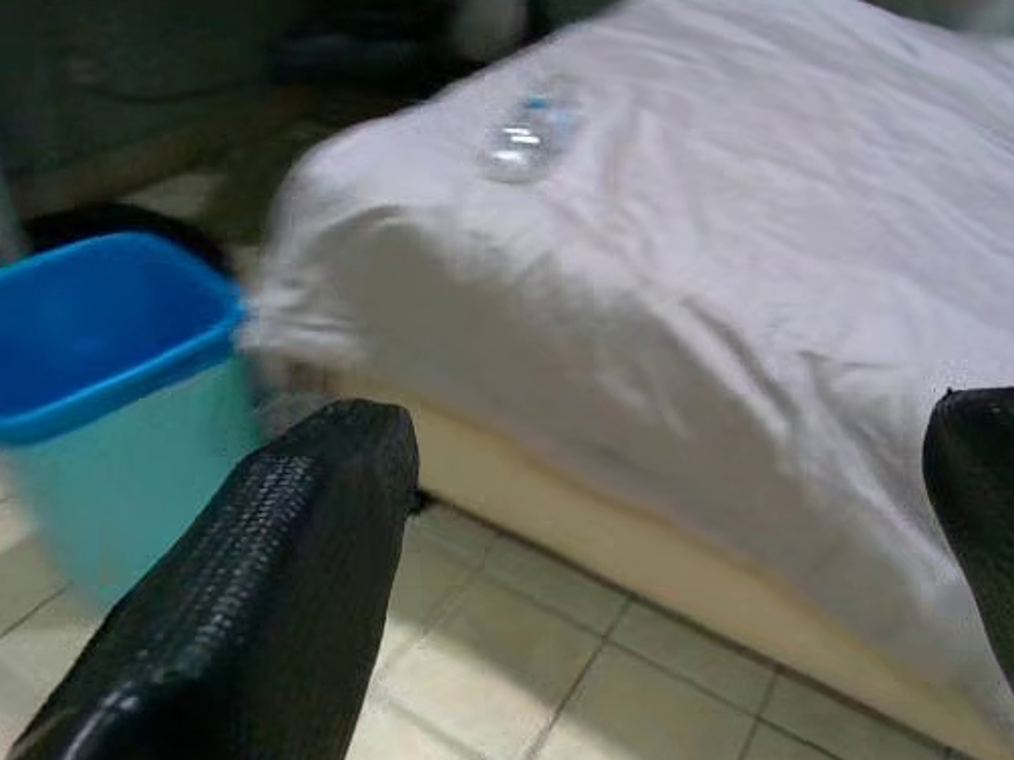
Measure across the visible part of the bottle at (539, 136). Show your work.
Physical span ~ 6.0 cm
Endpoints: (511, 115), (561, 153)
Span in pixels = sqrt((561 - 511)**2 + (153 - 115)**2) = 63 px
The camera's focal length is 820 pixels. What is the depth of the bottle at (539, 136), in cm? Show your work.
Depth = focal length * physical span / span in pixels = 820 * 6.0 / 63 = 78.1 cm
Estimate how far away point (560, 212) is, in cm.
73.2
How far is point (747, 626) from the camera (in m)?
0.778
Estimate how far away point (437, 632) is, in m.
0.903
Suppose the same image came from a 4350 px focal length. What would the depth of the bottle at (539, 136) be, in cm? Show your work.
Depth = focal length * physical span / span in pixels = 4350 * 6.0 / 63 = 414.3 cm
